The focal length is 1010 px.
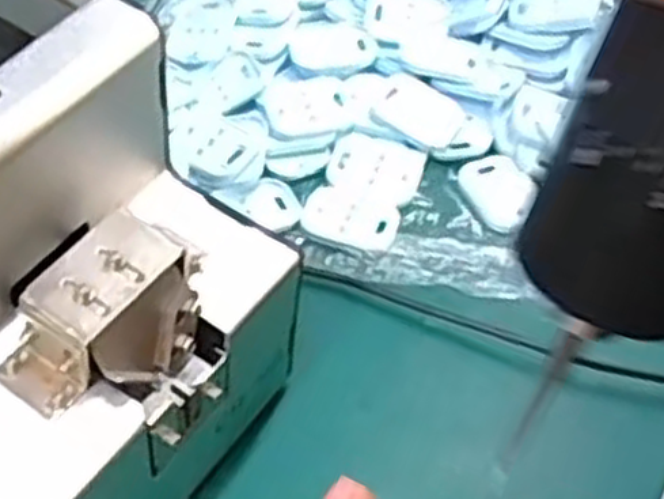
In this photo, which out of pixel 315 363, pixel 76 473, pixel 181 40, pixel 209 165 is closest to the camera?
pixel 76 473

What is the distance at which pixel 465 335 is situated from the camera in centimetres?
40.0

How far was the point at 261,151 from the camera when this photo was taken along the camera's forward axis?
0.447 metres

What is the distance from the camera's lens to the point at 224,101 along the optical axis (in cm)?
46.5

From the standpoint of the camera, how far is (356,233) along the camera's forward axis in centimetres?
42.9

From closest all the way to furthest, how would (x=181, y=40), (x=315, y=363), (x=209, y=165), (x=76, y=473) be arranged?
1. (x=76, y=473)
2. (x=315, y=363)
3. (x=209, y=165)
4. (x=181, y=40)

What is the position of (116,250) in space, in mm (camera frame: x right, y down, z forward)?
(-62, 0, 284)

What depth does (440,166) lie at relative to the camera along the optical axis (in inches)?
17.96

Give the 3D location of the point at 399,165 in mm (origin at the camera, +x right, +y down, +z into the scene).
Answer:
(29, -37, 453)

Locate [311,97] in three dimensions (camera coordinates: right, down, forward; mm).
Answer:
(-10, -69, 462)

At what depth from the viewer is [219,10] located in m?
0.488

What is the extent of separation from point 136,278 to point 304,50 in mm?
230

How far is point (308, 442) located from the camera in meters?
0.370

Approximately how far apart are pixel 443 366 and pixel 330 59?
0.165m

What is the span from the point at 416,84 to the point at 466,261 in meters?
0.095

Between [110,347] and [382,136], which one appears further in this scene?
[382,136]

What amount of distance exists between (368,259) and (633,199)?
0.884 ft

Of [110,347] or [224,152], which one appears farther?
[224,152]

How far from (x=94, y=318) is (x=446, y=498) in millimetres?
157

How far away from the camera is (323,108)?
1.509ft

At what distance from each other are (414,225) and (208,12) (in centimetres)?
14.9

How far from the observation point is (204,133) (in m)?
0.449

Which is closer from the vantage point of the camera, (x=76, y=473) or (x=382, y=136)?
(x=76, y=473)
